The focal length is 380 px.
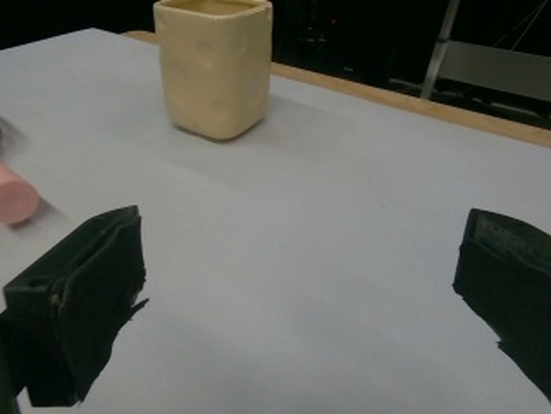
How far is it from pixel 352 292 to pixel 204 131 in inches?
8.01

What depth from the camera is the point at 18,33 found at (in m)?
1.082

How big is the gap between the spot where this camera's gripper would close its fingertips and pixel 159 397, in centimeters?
11.6

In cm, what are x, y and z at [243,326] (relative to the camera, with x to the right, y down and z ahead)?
(-1.7, 6.5, 20.2)

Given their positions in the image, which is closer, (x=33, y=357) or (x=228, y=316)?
(x=33, y=357)

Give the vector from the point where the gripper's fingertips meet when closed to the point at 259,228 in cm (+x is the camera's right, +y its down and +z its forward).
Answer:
(-1.6, 0.9, 14.9)

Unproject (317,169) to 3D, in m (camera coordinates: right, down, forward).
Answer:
(0.036, -0.032, 0.322)

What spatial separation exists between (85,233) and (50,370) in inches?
1.03

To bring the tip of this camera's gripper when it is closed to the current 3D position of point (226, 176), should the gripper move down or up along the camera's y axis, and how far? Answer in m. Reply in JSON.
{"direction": "up", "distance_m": 0.031}

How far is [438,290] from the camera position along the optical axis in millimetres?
227

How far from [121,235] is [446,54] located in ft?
5.770

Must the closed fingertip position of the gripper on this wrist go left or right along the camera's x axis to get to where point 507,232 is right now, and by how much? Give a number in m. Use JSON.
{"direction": "right", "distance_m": 0.042}

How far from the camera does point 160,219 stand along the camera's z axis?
0.263 metres

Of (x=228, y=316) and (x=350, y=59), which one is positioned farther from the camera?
(x=350, y=59)

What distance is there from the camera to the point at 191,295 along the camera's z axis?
0.215m

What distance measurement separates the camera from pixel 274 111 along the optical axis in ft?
1.340

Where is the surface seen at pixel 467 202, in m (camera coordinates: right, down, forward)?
(0.149, -0.003, 0.295)

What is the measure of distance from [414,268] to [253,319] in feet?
0.354

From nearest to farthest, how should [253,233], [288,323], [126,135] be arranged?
[288,323]
[253,233]
[126,135]

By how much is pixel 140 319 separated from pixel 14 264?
95mm

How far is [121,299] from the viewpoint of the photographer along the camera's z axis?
3.12 inches

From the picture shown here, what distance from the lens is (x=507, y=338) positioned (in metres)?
0.079

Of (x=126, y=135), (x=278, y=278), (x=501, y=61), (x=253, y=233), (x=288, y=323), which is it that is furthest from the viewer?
(x=501, y=61)

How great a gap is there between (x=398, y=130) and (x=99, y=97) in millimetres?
331

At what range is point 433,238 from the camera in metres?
0.262

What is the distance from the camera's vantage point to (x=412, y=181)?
31.4 cm

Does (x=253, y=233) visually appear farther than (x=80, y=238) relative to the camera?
Yes
